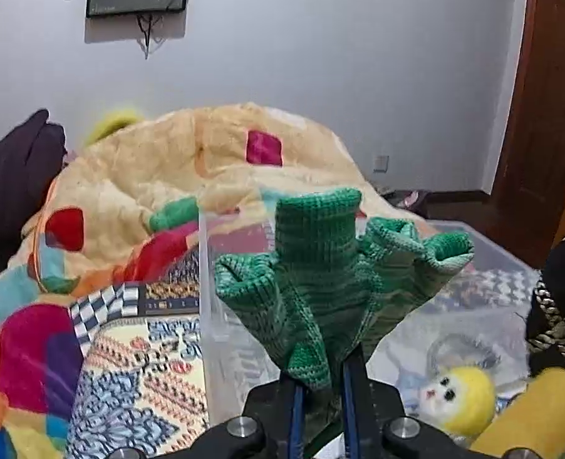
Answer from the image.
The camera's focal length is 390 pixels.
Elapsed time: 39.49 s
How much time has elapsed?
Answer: 39.49 s
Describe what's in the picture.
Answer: A gripper holds up a green knitted item in front of a clear plastic bin, with colorful patterned bedding piled behind it.
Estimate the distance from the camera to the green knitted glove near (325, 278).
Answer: 0.09 m
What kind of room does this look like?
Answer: It looks like a bedroom or living space with plain pale walls.
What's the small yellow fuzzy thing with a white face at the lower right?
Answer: It looks like a small plush toy.
